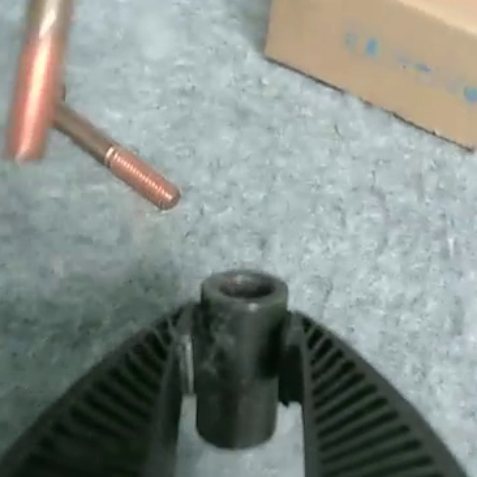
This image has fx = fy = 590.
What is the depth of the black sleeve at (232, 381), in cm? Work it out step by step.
Physical size ≈ 3.6 cm
Opposite edges: (225, 447), (245, 270)
Size in pixels = √((245 - 225)² + (447 - 270)²) = 178 px
Depth = focal length · physical size / size in pixels = 590 · 3.6 / 178 = 11.9 cm
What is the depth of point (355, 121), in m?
0.255
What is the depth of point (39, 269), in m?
0.191
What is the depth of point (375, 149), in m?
0.247
